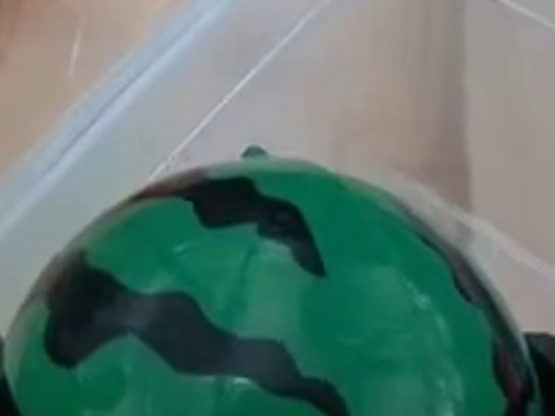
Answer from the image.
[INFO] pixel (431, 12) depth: 262 mm
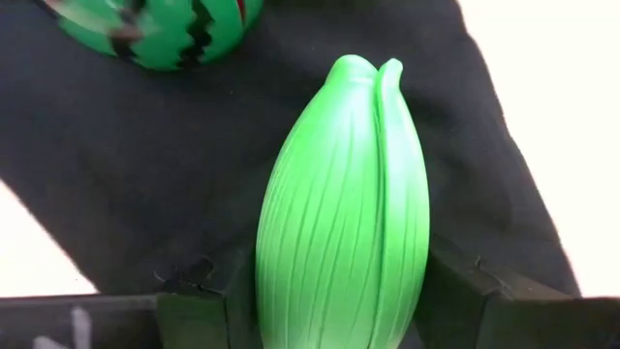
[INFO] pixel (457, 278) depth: 69 mm
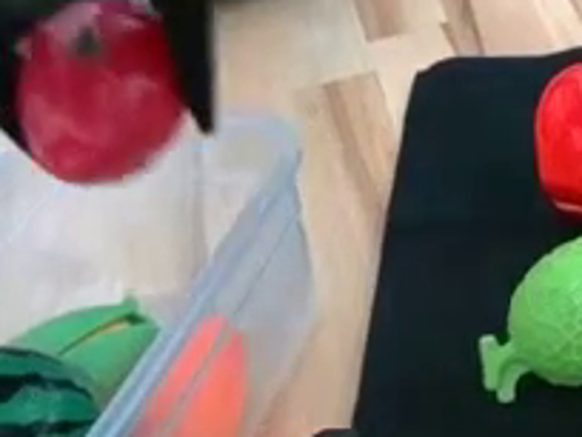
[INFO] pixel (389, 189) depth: 424 mm
